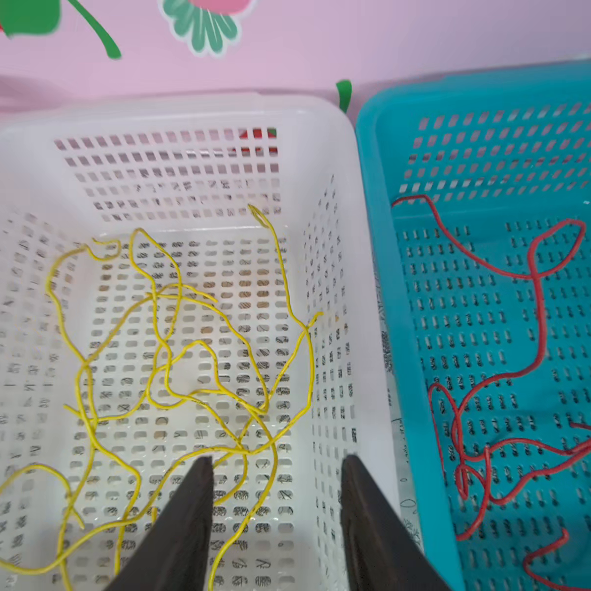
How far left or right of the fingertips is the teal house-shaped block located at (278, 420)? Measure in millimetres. can't see any teal house-shaped block
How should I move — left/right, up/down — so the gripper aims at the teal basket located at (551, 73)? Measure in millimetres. right by 186 and up by 108
